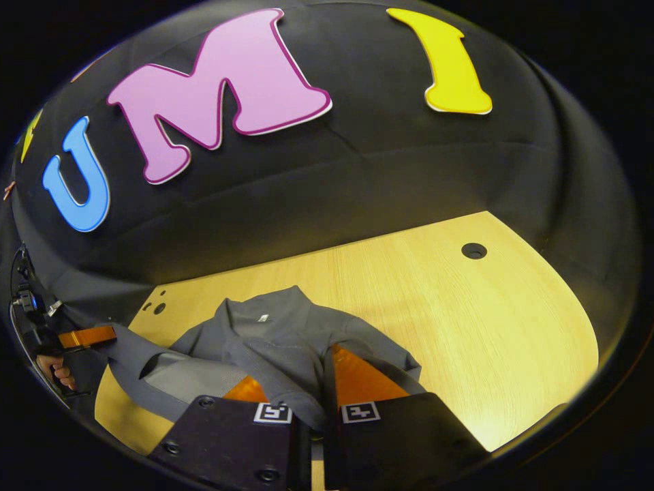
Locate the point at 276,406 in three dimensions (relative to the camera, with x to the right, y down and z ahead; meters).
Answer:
(-0.018, 0.072, 0.062)

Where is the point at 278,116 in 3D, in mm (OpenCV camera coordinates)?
(-68, -223, 273)

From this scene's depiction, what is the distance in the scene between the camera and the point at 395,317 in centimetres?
32.5

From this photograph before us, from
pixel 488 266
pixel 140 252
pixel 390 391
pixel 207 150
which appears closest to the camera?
pixel 390 391

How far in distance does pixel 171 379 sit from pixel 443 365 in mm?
326

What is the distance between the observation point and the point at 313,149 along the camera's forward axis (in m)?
0.333

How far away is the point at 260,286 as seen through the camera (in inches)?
19.19

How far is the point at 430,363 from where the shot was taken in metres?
0.234

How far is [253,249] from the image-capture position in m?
0.506

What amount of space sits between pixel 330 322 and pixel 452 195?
41.9 cm

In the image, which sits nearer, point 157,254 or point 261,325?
point 261,325

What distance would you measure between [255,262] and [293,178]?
0.287 meters

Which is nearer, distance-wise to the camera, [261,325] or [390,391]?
[390,391]

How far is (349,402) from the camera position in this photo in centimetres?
6.9

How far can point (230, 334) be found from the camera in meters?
0.355

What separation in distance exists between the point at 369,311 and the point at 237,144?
38.4cm

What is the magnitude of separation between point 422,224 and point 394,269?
177mm

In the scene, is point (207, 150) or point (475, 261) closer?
point (207, 150)

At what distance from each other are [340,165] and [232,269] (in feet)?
1.384

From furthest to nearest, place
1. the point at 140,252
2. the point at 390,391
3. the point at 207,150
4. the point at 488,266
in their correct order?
the point at 140,252
the point at 488,266
the point at 207,150
the point at 390,391

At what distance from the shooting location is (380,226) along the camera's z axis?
501mm

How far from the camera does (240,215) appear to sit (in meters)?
0.416

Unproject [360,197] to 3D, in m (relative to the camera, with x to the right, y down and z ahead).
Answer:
(0.069, -0.109, 0.428)
